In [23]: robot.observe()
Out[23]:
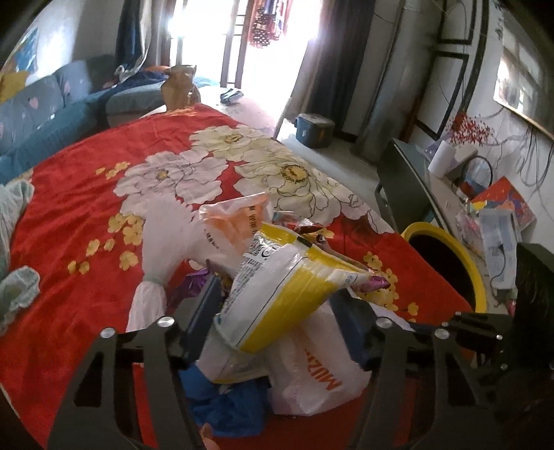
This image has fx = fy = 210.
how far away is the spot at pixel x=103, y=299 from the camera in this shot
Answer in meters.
The depth is 0.13m.
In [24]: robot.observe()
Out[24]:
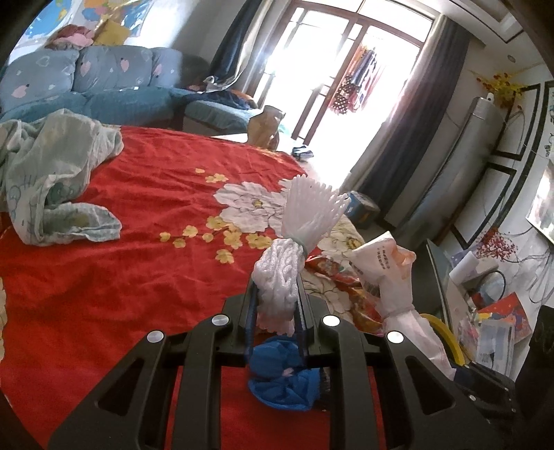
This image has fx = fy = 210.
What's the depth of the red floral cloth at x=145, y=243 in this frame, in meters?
I'd say 0.20m.
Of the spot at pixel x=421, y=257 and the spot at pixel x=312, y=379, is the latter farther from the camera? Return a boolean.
false
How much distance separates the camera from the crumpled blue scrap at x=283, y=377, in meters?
It's roughly 0.14m from the lens.
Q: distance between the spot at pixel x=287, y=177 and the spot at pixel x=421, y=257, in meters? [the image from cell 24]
About 1.16m apart.
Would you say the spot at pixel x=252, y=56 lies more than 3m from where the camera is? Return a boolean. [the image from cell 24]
false
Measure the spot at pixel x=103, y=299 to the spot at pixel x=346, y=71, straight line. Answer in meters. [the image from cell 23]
approx 2.11m
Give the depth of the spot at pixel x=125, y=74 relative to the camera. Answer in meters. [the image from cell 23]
1.37m or so.
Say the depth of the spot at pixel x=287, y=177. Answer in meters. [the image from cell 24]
It's roughly 0.51m from the lens.
